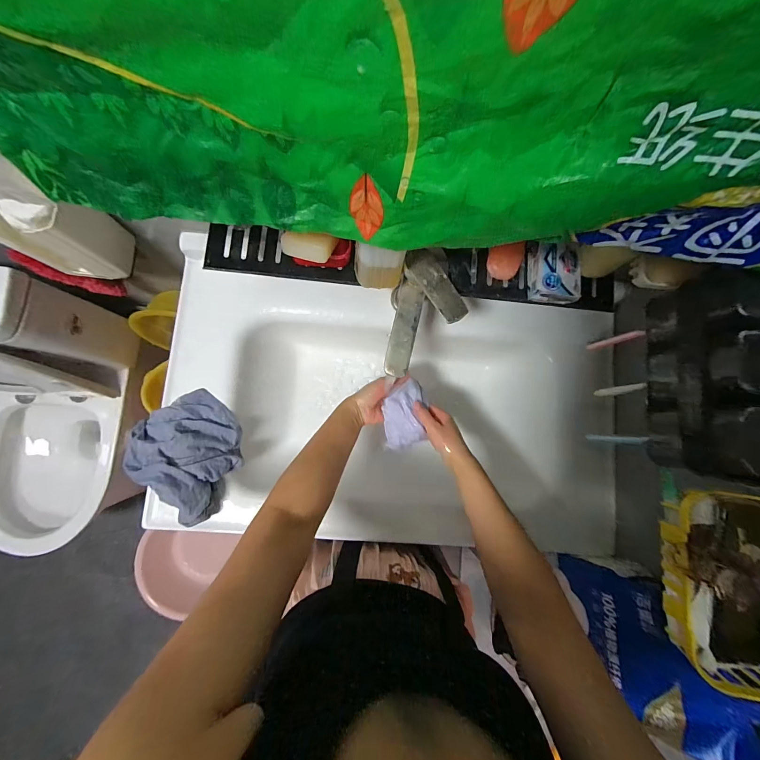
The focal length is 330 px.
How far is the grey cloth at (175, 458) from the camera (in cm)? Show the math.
Edge pixels: (131, 430), (219, 509)
Actual size ≈ 19.5 cm
Apparent size = √((219 - 131)² + (509 - 430)²) = 118 px
Distance from the camera = focal length · actual size / apparent size = 330 · 19.5 / 118 = 54.5 cm
